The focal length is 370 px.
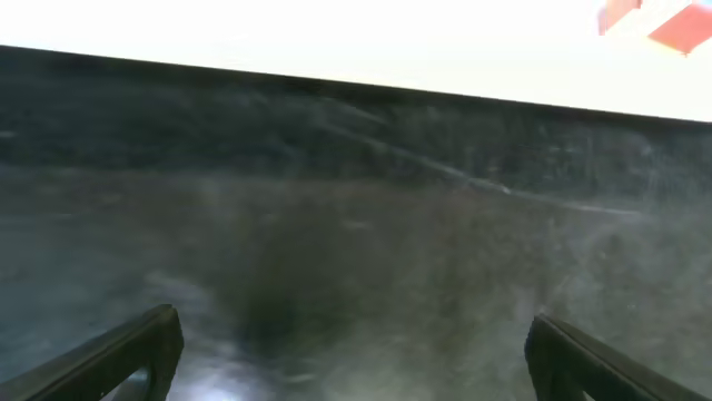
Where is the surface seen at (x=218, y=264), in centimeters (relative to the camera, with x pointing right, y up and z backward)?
(-8.2, -3.6, -22.0)

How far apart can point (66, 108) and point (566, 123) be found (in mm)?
372

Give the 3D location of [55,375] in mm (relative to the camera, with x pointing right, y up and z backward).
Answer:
(-53, -30, -64)

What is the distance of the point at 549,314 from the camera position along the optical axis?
0.828 ft

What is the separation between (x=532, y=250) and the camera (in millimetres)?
266

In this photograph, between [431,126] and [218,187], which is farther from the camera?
[431,126]

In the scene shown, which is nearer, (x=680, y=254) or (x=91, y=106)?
(x=91, y=106)

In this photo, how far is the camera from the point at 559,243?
0.891 ft

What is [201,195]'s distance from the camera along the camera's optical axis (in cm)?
23.1

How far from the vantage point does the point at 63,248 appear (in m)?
0.206

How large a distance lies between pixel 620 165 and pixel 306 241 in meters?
0.271

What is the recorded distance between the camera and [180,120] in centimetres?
24.3

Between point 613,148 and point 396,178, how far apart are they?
200 millimetres

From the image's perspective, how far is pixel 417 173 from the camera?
0.871 ft

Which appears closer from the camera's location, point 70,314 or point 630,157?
point 70,314

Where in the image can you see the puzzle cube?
(680, 27)

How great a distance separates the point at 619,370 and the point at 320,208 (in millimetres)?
192

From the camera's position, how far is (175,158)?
235 millimetres
